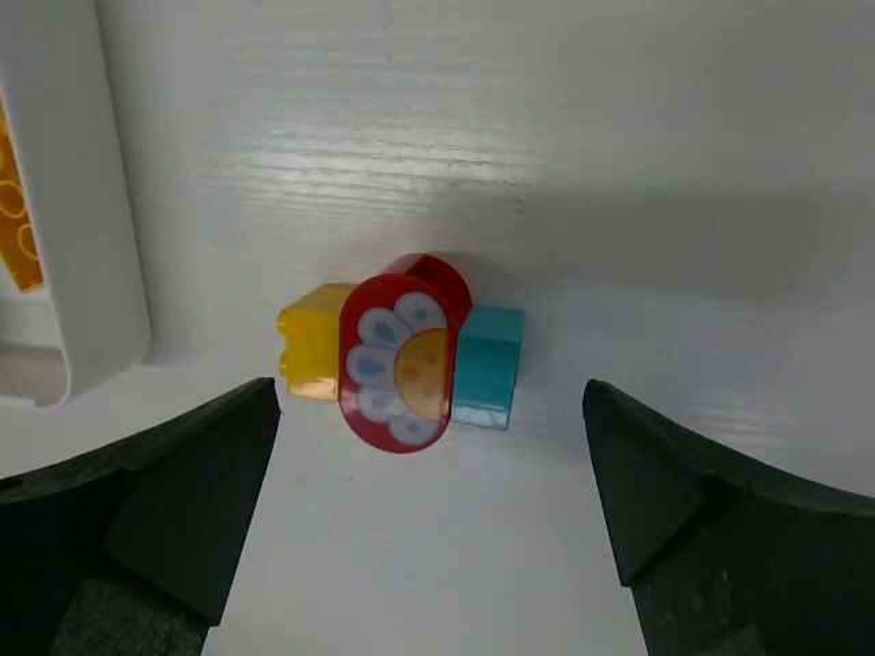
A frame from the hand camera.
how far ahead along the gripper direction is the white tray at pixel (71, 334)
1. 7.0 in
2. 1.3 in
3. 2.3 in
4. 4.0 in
2
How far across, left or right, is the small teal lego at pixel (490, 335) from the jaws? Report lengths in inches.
0.7 in right
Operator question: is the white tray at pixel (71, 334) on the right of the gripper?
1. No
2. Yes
1
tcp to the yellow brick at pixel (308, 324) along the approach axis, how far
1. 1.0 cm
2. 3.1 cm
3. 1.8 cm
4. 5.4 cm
2
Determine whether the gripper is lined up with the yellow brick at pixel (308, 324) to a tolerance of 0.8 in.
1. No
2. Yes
1
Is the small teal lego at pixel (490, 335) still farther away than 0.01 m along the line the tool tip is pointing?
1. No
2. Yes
2
